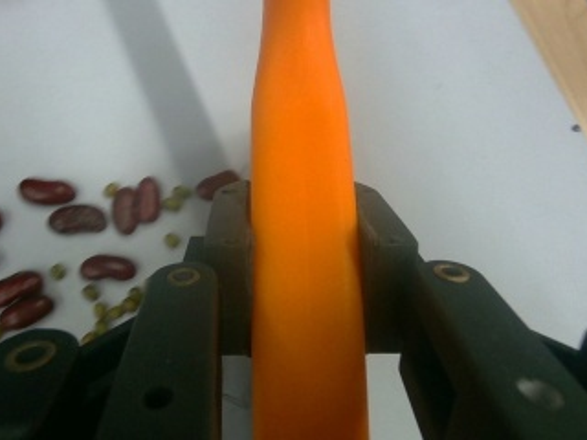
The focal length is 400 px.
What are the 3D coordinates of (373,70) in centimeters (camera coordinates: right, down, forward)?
(3.5, -6.7, 18.1)

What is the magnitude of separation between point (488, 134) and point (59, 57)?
0.614 ft

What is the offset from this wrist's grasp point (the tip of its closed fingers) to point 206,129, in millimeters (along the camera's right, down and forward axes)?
(-33, -40, 34)

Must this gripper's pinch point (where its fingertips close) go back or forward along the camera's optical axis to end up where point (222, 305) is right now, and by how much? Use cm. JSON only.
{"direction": "back", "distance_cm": 4.2}

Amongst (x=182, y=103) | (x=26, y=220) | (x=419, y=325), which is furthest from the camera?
(x=182, y=103)

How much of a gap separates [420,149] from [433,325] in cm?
13.1

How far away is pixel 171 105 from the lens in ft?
0.473

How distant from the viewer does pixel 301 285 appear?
0.232 ft

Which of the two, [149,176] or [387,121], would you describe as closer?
[149,176]

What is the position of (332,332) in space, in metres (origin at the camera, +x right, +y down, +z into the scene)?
(0.007, 0.020, 0.070)

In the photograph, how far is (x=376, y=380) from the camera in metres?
0.151

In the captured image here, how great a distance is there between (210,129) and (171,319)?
102mm

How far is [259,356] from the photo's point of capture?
2.80 inches

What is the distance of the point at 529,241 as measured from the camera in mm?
193

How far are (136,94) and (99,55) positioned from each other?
1.9cm

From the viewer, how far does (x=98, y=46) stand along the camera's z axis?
13.8 centimetres

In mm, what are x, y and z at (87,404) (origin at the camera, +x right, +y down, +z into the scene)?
(-32, 28, 59)

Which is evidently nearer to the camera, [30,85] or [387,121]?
[30,85]

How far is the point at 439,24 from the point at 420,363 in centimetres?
18.5

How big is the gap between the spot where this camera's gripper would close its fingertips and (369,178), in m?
0.068

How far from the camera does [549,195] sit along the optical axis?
203 mm

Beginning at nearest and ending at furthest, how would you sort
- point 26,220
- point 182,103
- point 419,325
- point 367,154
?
1. point 419,325
2. point 26,220
3. point 182,103
4. point 367,154

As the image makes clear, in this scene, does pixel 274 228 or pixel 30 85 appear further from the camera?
pixel 30 85

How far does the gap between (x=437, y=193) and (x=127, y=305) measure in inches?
5.27

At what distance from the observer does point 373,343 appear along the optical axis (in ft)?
0.264

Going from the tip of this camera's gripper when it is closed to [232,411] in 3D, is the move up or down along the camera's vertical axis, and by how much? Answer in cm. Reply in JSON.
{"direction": "down", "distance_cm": 5.3}

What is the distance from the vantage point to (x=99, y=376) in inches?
2.48
